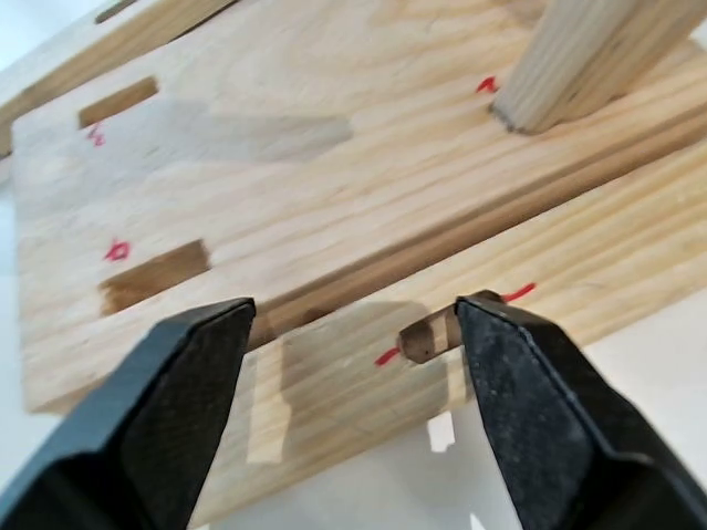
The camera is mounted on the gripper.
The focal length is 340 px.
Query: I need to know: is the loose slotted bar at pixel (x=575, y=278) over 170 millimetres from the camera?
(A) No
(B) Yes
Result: (A)
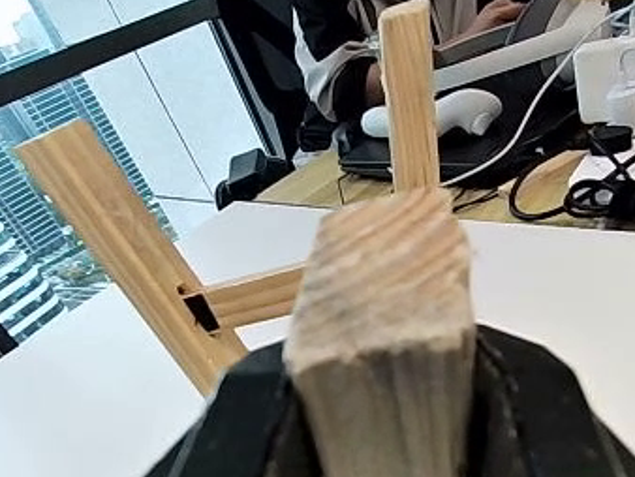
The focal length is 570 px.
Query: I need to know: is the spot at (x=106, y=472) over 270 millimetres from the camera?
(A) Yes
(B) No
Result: (A)
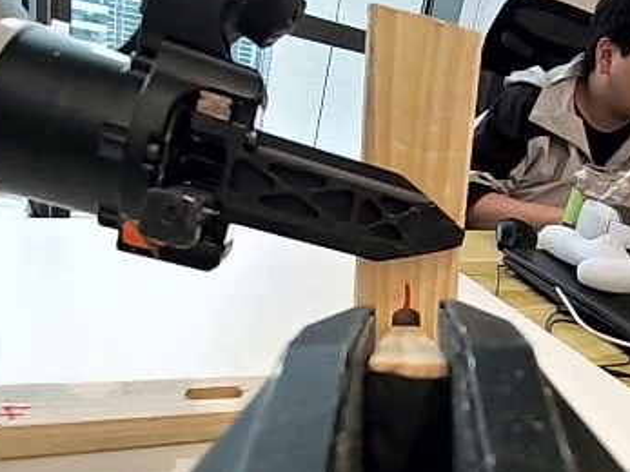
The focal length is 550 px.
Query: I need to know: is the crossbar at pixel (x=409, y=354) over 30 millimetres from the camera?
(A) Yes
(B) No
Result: (A)
